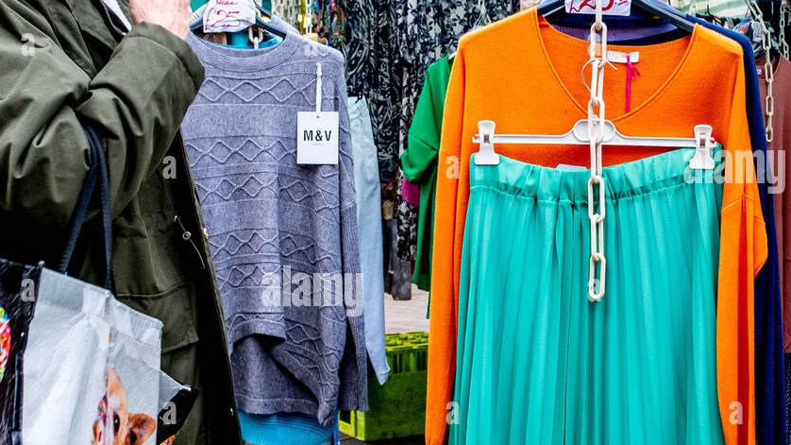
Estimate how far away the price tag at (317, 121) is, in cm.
375.0
